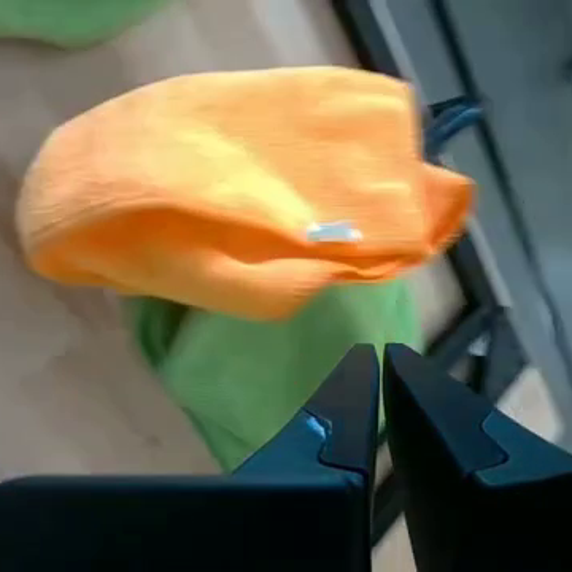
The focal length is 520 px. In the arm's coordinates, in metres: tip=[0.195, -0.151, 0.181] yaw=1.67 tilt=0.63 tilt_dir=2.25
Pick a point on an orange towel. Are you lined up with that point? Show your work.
Orange towel: at (237, 189)
Where the gripper would land if it went straight down: (190, 314)
Gap right in the image ≈ 0.012 m
Gap up in the image ≈ 0.055 m
Image right, in the arm's axes = (cos(yaw), sin(yaw)) = (cos(1.67), sin(1.67)) = (-0.099, 0.995)
Image up, in the arm's axes = (-sin(yaw), cos(yaw)) = (-0.995, -0.099)
Move = gap right × image right + gap up × image up = 0.012 × (-0.099, 0.995) + 0.055 × (-0.995, -0.099) = (-0.056, 0.006) m
Goal = tip + move = (0.195, -0.151) + (-0.056, 0.006) = (0.139, -0.145) m
Distance to move = √((-0.056)² + 0.006²) = 0.056 m
Lined up (within 0.02 m)? 0.056 ≥ 0.02, so no
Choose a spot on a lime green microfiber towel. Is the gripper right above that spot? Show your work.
Lime green microfiber towel: at (88, 23)
Where the gripper would land if it went straight down: (190, 314)
Gap right in the image ≈ -0.041 m
Gap up in the image ≈ 0.136 m
Image right, in the arm's axes = (cos(yaw), sin(yaw)) = (cos(1.67), sin(1.67)) = (-0.099, 0.995)
Image up, in the arm's axes = (-sin(yaw), cos(yaw)) = (-0.995, -0.099)
Move = gap right × image right + gap up × image up = -0.041 × (-0.099, 0.995) + 0.136 × (-0.995, -0.099) = (-0.131, -0.054) m
Goal = tip + move = (0.195, -0.151) + (-0.131, -0.054) = (0.064, -0.205) m
Distance to move = √((-0.131)² + (-0.054)²) = 0.142 m
Lined up (within 0.02 m)? 0.142 ≥ 0.02, so no
